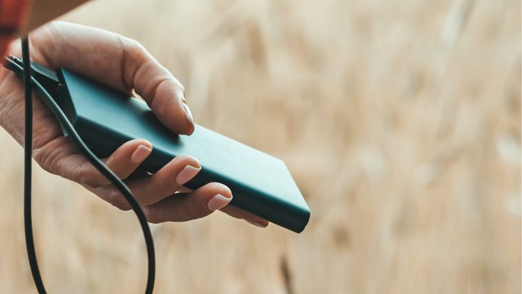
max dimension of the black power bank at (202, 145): 155 millimeters
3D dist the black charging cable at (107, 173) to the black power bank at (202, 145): 74 millimeters
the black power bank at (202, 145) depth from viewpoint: 540 millimeters
